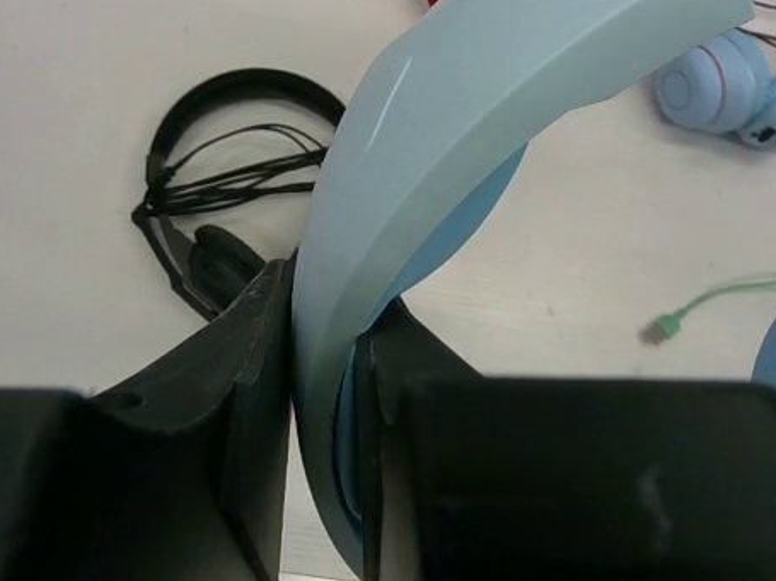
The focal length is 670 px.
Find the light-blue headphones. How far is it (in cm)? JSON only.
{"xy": [718, 89], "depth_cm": 49.7}
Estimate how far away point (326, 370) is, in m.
0.106
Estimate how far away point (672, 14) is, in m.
0.076
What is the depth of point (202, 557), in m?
0.064
